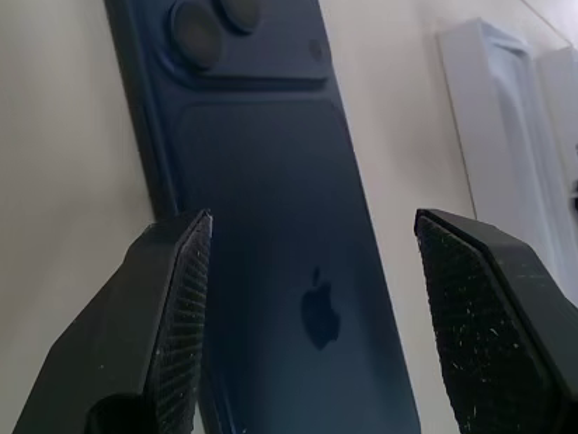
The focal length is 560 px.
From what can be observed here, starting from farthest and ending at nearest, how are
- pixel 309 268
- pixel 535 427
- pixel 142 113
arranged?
1. pixel 309 268
2. pixel 142 113
3. pixel 535 427

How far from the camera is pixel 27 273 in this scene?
9.5 centimetres

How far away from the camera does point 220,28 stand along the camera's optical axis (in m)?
0.134

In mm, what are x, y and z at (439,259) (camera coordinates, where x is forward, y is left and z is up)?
(96, -25, -7)

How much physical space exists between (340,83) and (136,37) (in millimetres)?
94

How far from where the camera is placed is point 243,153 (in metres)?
0.137

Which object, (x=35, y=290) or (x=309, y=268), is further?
(x=309, y=268)

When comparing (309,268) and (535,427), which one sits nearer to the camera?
(535,427)

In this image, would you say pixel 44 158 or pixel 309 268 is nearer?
pixel 44 158

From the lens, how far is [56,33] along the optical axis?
10.8 centimetres

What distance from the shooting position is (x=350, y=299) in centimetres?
16.2

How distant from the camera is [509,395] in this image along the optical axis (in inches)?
2.73

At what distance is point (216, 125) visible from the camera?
0.129 m

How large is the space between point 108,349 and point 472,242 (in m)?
0.053

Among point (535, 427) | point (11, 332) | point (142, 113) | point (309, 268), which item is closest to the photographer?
point (535, 427)

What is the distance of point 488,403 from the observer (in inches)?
2.95

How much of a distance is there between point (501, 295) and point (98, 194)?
0.077 metres

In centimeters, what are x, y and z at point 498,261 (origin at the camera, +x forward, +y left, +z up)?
(7.7, -2.8, -0.6)

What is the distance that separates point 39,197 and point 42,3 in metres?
0.040

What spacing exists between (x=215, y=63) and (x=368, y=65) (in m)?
0.100

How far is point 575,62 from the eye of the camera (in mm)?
428

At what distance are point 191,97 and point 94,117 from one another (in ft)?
0.072

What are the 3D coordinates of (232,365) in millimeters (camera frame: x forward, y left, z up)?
(121, 12, -32)
